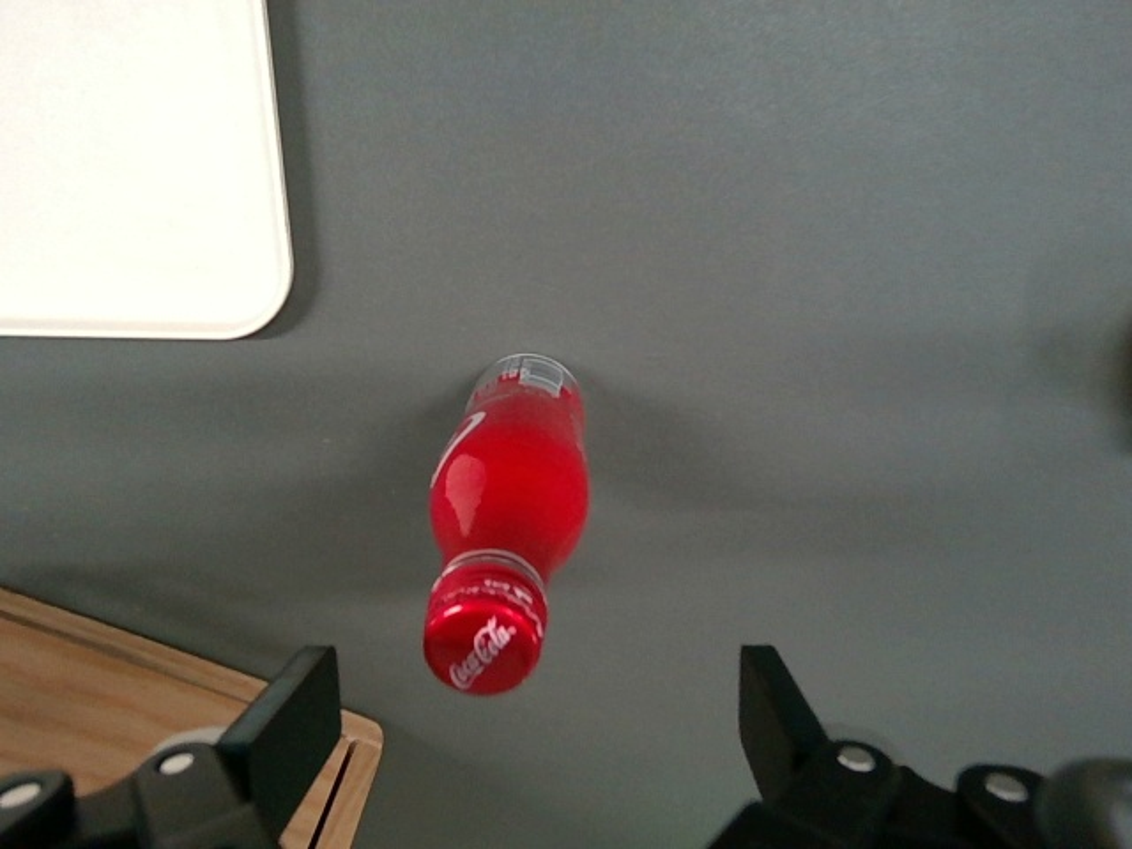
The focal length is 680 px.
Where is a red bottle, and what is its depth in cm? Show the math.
Pixel: (508, 499)
Edges: (433, 521), (583, 527)
Size in the image = sqrt((583 - 433)^2 + (527 - 521)^2) = 150 px
Real size: about 4.5 cm
Depth = focal length * real size / size in the image = 680 * 4.5 / 150 = 20.4 cm
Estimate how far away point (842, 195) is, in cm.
29.3
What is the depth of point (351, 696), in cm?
36.9
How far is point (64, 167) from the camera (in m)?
0.28
